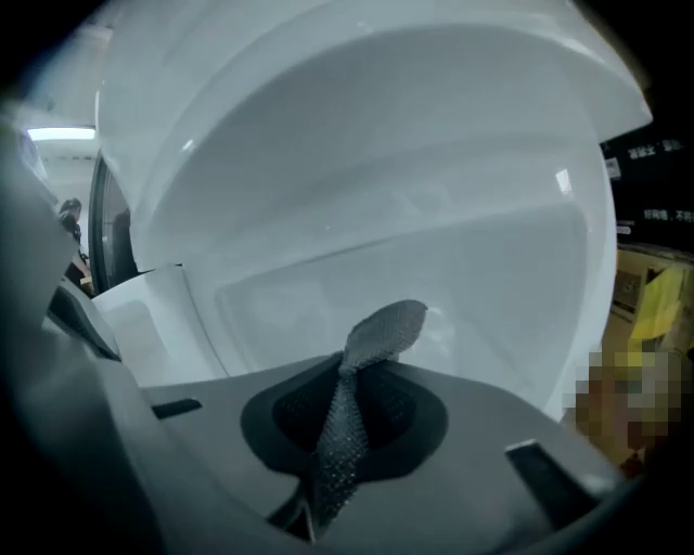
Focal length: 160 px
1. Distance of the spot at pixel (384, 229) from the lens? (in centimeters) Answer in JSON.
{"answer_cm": 20.5}
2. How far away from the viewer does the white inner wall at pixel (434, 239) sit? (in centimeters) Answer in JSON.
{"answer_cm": 20.4}
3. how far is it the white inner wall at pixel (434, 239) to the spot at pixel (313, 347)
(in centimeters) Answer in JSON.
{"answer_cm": 25.2}
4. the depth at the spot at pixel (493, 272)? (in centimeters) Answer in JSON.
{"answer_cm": 19.4}
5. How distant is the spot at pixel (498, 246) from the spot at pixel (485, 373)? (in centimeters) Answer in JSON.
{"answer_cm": 22.7}
